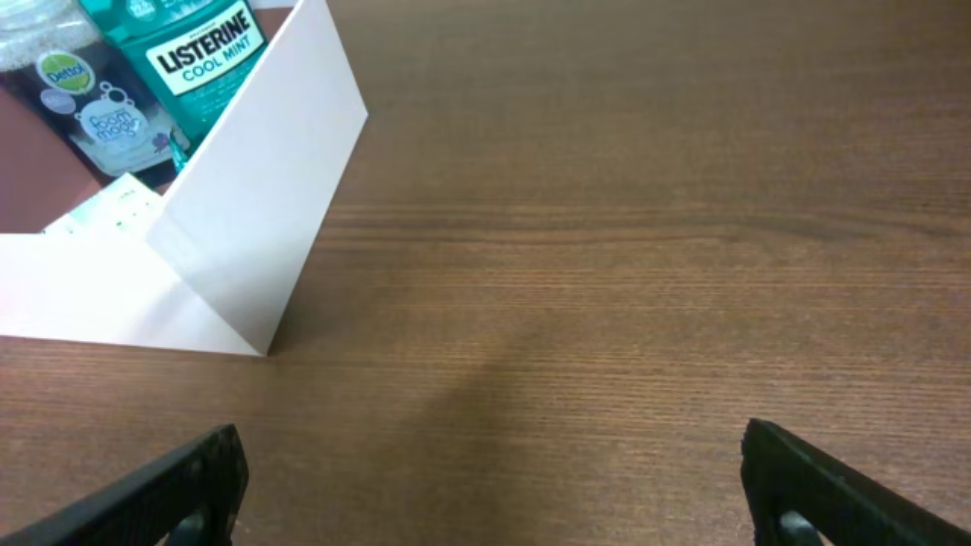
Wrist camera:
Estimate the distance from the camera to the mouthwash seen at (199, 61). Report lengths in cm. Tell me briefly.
The mouthwash seen at (199, 61) sits 25.2 cm from the camera.

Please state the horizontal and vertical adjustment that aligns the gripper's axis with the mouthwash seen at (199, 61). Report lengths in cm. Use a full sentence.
To face the mouthwash seen at (199, 61) head-on, the hand should translate 14.7 cm left and 6.5 cm up.

